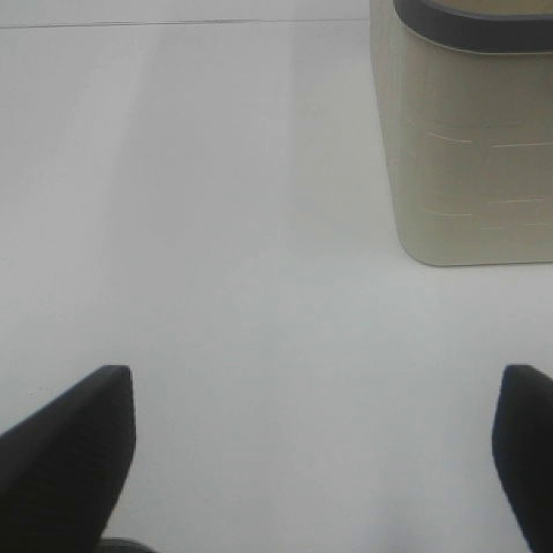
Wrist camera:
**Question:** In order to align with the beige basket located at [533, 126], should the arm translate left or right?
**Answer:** Right.

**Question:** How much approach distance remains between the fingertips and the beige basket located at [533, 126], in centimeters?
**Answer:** It's 24.4 centimeters.

